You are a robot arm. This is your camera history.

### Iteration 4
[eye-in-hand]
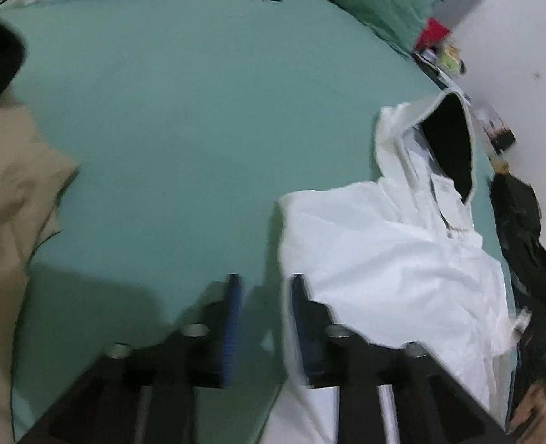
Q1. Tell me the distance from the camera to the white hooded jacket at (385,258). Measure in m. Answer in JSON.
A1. {"value_m": 0.186}

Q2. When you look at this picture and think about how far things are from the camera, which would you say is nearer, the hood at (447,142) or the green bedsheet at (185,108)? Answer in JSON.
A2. {"value": "green bedsheet"}

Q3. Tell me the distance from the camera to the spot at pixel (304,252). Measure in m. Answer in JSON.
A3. {"value_m": 0.153}

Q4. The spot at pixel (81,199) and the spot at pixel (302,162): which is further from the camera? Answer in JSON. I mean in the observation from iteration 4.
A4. {"value": "spot at pixel (302,162)"}

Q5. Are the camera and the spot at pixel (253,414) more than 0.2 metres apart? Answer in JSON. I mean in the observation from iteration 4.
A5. {"value": false}


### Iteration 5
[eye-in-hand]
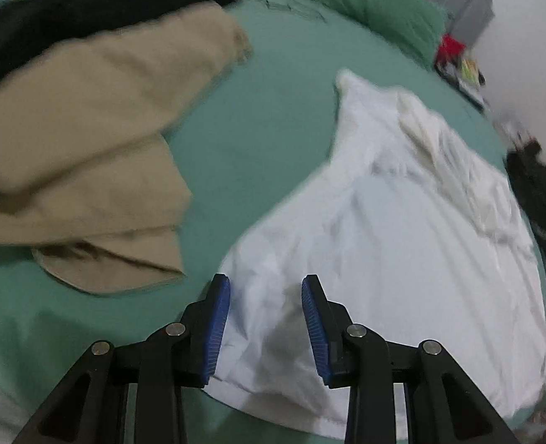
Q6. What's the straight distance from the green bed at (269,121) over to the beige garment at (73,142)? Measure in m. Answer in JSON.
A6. {"value_m": 0.157}

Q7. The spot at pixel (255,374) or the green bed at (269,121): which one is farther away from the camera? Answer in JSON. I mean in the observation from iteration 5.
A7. {"value": "green bed at (269,121)"}

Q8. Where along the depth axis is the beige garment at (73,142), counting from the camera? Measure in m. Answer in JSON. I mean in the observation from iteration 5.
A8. {"value_m": 0.089}

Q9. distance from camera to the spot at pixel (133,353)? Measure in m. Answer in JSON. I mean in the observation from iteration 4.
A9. {"value_m": 0.062}

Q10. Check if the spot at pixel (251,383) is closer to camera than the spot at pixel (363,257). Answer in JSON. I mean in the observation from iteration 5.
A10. {"value": true}

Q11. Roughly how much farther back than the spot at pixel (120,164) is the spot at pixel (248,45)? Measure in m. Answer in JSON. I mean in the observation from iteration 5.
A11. {"value_m": 0.151}

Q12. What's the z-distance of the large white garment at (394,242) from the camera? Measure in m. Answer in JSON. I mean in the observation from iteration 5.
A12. {"value_m": 0.176}

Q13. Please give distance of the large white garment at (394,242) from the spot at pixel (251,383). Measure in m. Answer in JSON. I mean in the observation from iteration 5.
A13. {"value_m": 0.138}

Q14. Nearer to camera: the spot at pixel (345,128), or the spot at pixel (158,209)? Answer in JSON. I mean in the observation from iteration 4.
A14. {"value": "spot at pixel (158,209)"}

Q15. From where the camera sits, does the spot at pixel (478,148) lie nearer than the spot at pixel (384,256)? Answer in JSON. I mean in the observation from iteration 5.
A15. {"value": false}

